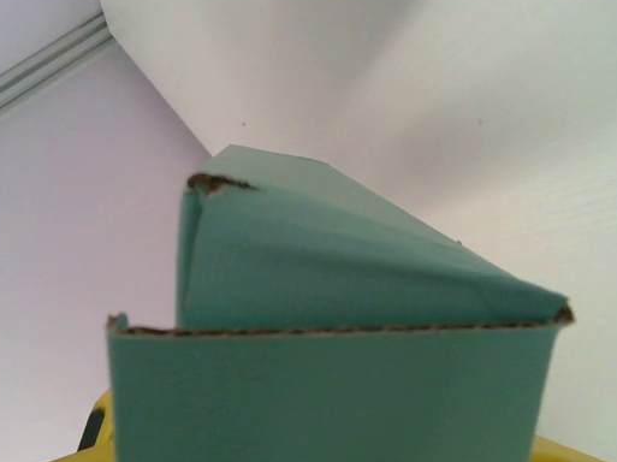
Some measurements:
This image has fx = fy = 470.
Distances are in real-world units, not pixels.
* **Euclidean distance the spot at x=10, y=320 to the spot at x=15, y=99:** 13 inches
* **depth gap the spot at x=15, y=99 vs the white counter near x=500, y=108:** 20 inches
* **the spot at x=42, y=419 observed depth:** 27 inches
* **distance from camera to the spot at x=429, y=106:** 10 inches
